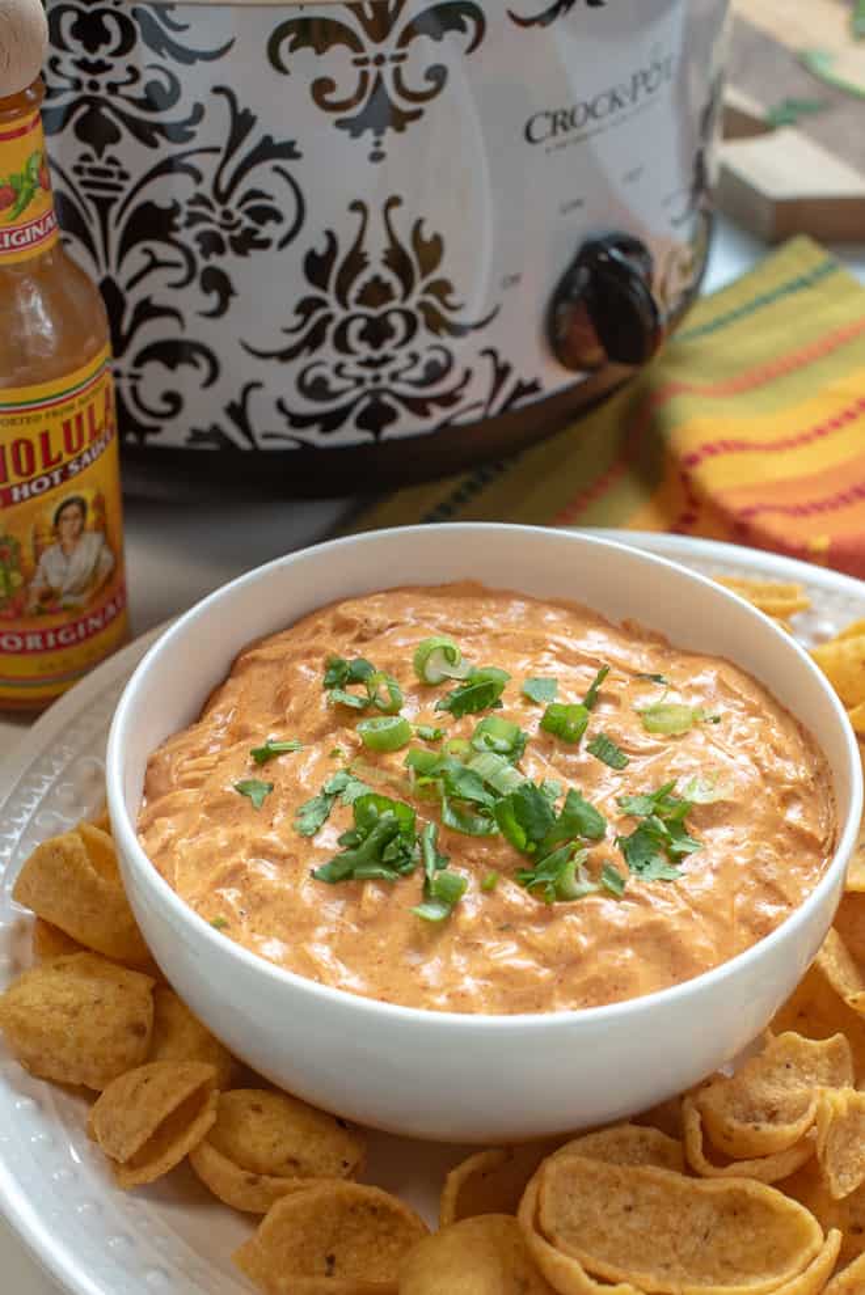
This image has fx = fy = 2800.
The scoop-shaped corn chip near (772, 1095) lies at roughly 0.54 m from the camera.
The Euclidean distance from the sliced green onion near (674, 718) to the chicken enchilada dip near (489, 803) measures 0.05 m.
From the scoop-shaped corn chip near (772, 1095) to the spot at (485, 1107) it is 0.06 m.
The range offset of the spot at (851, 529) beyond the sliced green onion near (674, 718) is 0.14 m.
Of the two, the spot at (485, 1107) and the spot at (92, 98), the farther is the spot at (92, 98).
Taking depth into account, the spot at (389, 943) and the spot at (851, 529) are 0.24 m apart.
